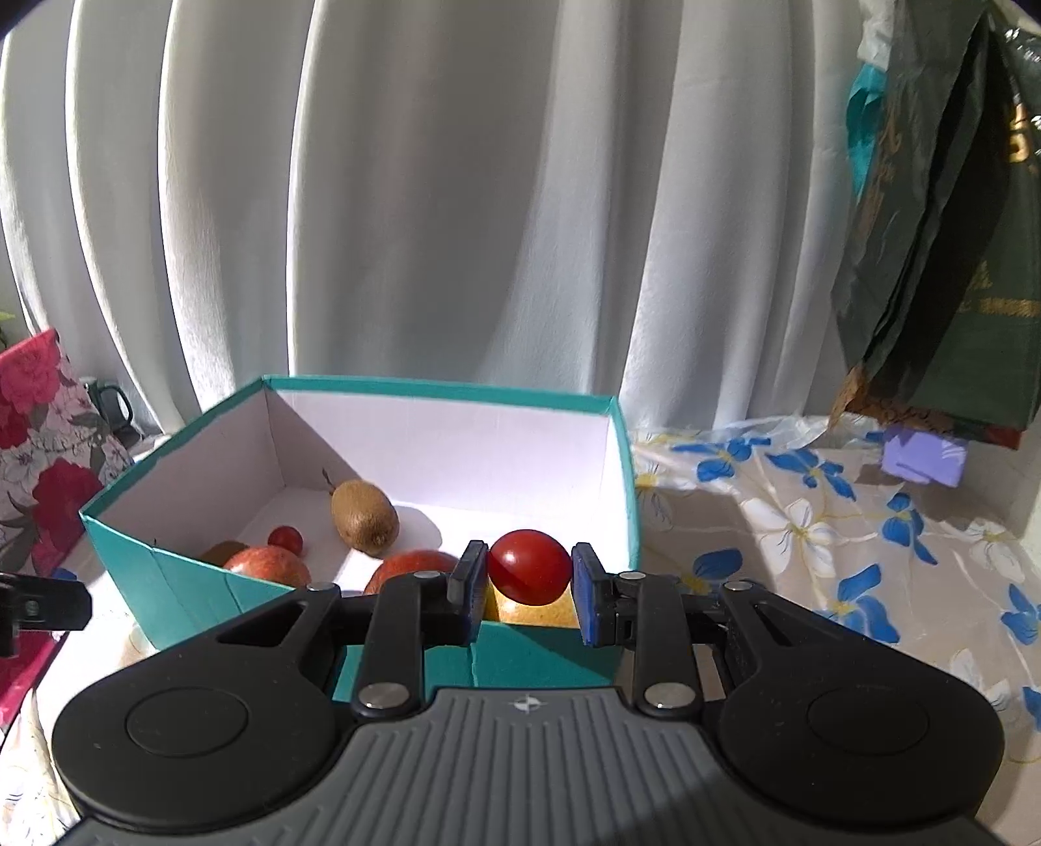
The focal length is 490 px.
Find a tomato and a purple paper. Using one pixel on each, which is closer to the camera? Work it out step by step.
Tomato: at (529, 568), depth ≈ 12.7 cm
Purple paper: at (916, 456), depth ≈ 31.8 cm
Depths: 12.7 < 31.8
Closer: tomato
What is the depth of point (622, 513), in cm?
22.5
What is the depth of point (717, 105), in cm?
34.7
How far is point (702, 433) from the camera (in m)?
0.513
